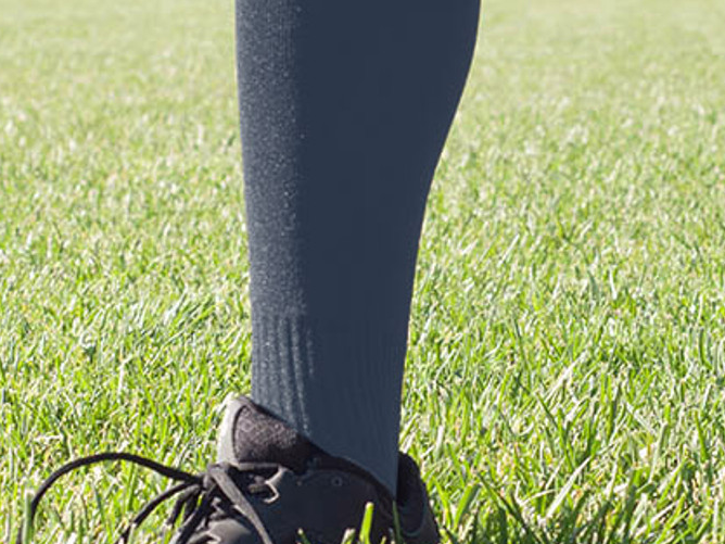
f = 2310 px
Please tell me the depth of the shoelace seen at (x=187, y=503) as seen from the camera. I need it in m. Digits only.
1.085

